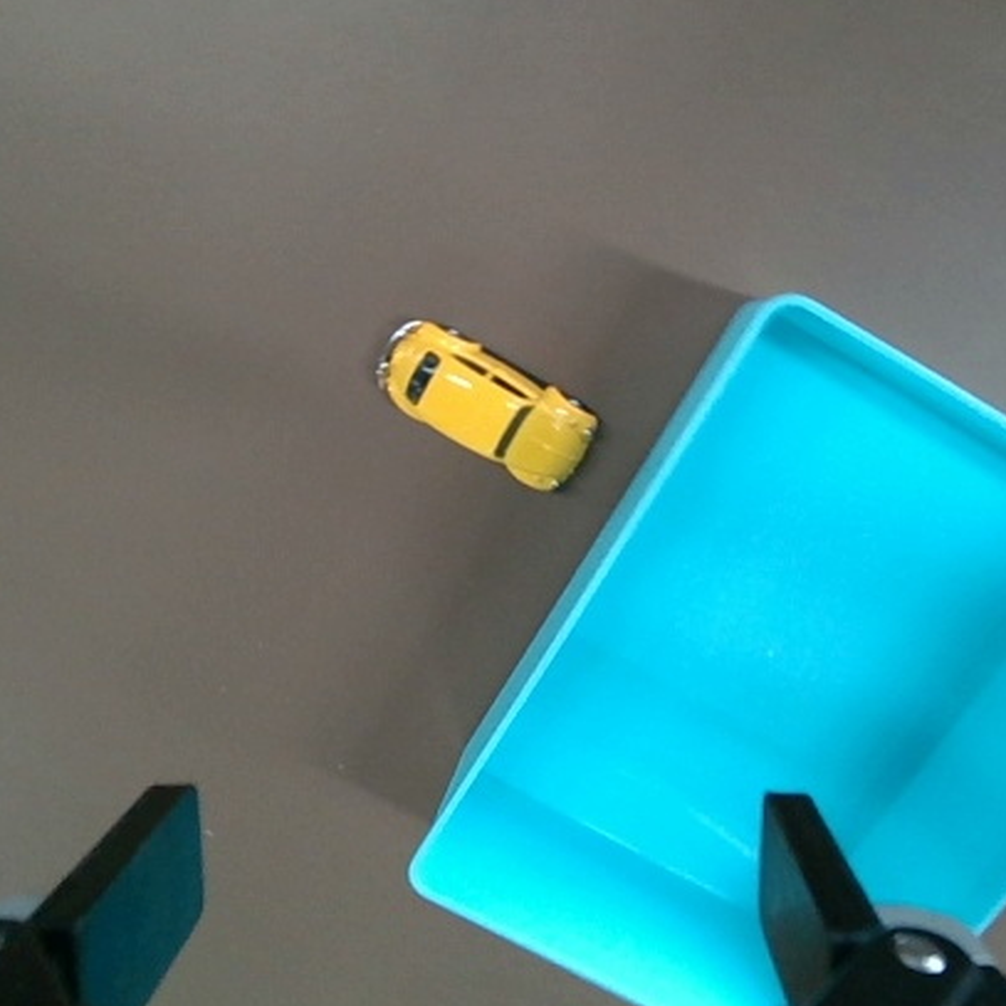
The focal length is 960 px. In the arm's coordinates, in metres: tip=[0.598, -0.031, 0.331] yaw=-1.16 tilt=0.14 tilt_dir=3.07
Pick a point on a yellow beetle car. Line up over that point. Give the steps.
Yellow beetle car: at (438, 374)
Going straight down, the gripper lands at: (563, 436)
Offset right in the picture ≈ -0.059 m
Offset up in the picture ≈ 0.031 m
Picture right, in the arm's axes = (cos(yaw), sin(yaw)) = (cos(-1.16), sin(-1.16)) = (0.399, -0.917)
Picture up, in the arm's axes = (-sin(yaw), cos(yaw)) = (0.917, 0.399)
Move = offset right × picture right + offset up × picture up = -0.059 × (0.399, -0.917) + 0.031 × (0.917, 0.399) = (0.005, 0.066) m
Goal = tip + move = (0.598, -0.031) + (0.005, 0.066) = (0.603, 0.035) m
Length of the move = √(0.005² + 0.066²) = 0.066 m
Lined up before the move (within 0.02 m)? 0.066 ≥ 0.02, so no
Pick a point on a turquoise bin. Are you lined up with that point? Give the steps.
Turquoise bin: at (861, 596)
Going straight down, the gripper lands at: (563, 436)
Offset right in the picture ≈ 0.153 m
Offset up in the picture ≈ -0.090 m
Picture right, in the arm's axes = (cos(yaw), sin(yaw)) = (cos(-1.16), sin(-1.16)) = (0.399, -0.917)
Picture up, in the arm's axes = (-sin(yaw), cos(yaw)) = (0.917, 0.399)
Move = offset right × picture right + offset up × picture up = 0.153 × (0.399, -0.917) + (-0.090) × (0.917, 0.399) = (-0.021, -0.176) m
Goal = tip + move = (0.598, -0.031) + (-0.021, -0.176) = (0.577, -0.207) m
Length of the move = √((-0.021)² + (-0.176)²) = 0.177 m
Lined up (within 0.02 m)? 0.177 ≥ 0.02, so no
